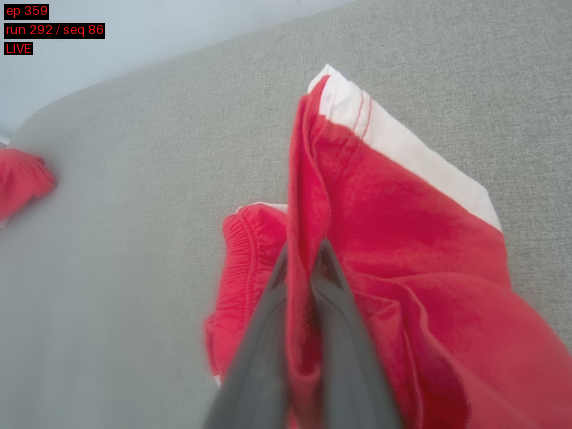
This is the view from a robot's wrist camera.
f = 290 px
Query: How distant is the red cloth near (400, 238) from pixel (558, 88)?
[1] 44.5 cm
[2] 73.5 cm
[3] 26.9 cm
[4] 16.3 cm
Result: [4]
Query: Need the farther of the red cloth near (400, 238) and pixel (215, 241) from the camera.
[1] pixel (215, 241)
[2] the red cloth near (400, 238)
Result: [1]
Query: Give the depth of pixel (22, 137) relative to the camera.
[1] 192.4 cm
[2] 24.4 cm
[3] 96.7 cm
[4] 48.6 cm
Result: [4]
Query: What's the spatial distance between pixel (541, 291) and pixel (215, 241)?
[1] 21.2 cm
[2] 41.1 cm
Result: [1]
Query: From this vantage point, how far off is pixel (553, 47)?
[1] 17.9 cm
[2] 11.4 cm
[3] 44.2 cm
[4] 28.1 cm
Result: [1]
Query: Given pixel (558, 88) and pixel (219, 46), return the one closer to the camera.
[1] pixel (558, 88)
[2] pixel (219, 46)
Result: [1]
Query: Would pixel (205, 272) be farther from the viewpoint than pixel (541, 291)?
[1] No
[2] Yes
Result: [2]
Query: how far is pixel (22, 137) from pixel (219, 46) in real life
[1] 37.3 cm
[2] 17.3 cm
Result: [1]
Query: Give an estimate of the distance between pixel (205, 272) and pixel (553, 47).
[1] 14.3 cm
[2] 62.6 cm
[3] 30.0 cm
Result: [3]
